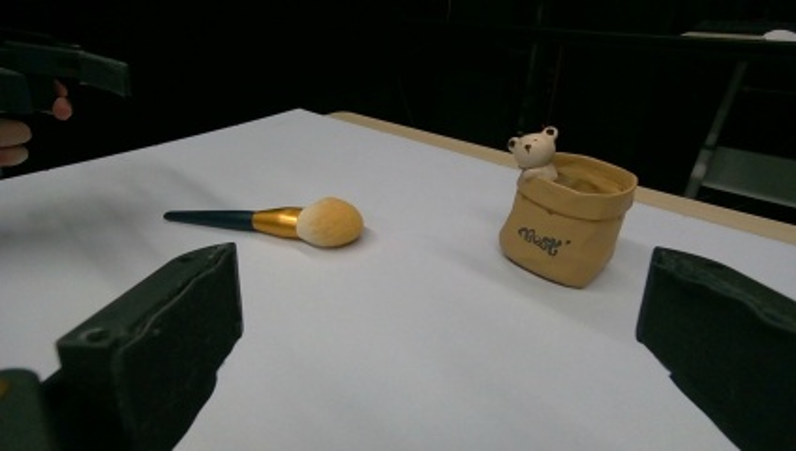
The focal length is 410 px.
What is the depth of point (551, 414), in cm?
20.8
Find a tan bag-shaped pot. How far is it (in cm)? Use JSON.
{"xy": [566, 224], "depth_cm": 27.5}
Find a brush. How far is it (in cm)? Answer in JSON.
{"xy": [282, 222], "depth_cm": 34.8}
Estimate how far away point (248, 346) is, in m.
0.251
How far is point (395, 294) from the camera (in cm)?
29.2
